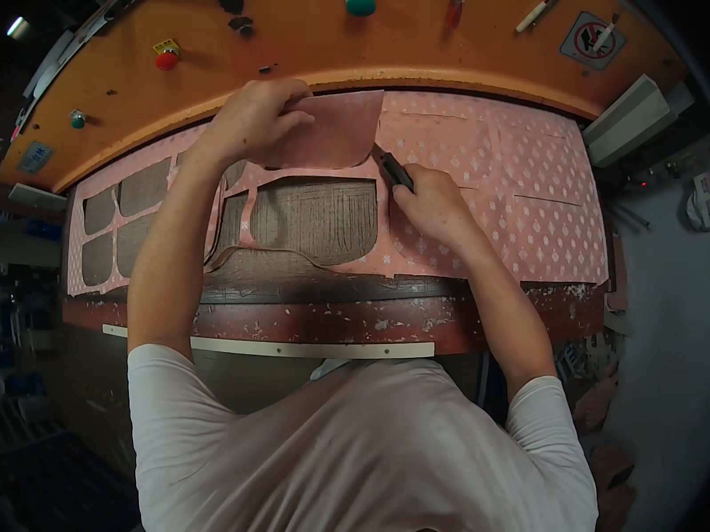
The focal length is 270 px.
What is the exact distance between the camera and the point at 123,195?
0.49 meters

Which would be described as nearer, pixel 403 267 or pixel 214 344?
pixel 403 267

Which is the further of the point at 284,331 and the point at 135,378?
the point at 284,331

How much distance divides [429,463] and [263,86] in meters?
0.37

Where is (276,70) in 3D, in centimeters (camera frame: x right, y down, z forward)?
(-12.9, -34.3, 36.8)

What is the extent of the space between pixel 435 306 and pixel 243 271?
0.33 meters

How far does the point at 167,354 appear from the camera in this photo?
209 mm

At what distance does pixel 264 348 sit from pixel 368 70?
524 mm

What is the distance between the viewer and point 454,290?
1.407 ft

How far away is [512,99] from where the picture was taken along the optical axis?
0.40m

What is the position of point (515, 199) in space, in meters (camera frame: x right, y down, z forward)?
(0.279, -0.118, 0.405)

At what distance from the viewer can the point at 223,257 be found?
17.33 inches

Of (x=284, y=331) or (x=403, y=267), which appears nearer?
(x=403, y=267)

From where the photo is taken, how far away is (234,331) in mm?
462

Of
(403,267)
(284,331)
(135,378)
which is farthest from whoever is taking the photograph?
(284,331)

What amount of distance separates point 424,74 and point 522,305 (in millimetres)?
405

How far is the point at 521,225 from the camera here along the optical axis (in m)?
0.40

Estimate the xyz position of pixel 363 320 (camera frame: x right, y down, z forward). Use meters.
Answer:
(0.014, 0.088, 0.440)

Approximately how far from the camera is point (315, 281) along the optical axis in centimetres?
43.1

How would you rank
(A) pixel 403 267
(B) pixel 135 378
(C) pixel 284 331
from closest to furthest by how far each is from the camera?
(B) pixel 135 378
(A) pixel 403 267
(C) pixel 284 331

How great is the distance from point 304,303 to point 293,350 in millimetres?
83

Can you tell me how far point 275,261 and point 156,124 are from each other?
43.7 centimetres

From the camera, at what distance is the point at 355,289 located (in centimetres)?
42.9
